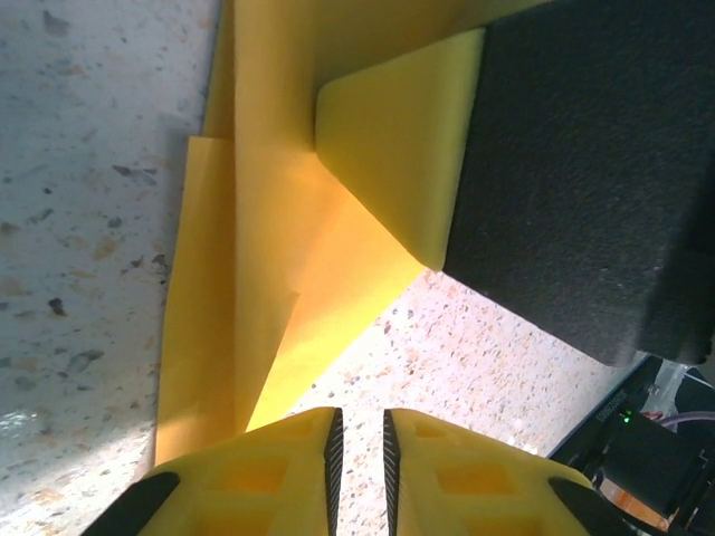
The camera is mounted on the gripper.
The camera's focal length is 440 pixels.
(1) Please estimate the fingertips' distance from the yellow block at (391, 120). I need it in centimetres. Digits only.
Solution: 6.3
